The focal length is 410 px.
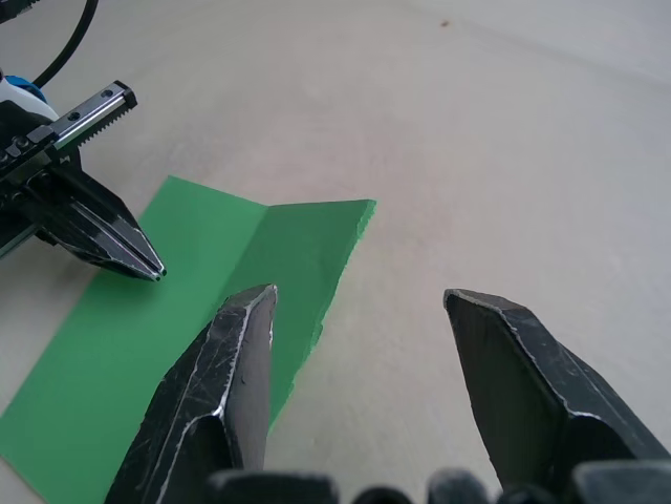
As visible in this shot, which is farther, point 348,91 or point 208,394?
point 348,91

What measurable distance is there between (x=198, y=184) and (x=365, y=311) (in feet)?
0.39

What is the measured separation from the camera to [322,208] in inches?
7.26

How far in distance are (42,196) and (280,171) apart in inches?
4.14

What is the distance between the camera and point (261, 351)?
0.08m

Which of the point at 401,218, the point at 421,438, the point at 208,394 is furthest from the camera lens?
the point at 401,218

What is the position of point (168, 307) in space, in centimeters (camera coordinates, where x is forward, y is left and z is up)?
(18.3, 7.5, -2.6)

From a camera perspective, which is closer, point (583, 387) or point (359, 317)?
point (583, 387)

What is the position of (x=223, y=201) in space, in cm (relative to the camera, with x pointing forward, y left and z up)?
(20.5, 5.6, 2.4)

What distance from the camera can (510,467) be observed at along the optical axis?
0.224ft

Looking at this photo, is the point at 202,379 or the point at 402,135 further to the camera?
the point at 402,135

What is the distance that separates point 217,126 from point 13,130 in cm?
9.3

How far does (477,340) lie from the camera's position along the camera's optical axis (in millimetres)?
82

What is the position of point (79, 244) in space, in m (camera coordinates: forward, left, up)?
(0.172, 0.109, 0.002)

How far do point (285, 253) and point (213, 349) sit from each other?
4.46 inches

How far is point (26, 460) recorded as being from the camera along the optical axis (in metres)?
0.16

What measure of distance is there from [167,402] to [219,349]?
0.01m

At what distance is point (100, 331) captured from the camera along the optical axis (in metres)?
0.18

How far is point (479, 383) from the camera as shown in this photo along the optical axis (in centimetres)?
8.0

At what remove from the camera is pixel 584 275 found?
14.2 centimetres

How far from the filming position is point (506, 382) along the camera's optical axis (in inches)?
2.76

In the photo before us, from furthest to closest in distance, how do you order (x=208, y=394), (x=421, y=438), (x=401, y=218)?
1. (x=401, y=218)
2. (x=421, y=438)
3. (x=208, y=394)

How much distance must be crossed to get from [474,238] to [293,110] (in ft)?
0.39
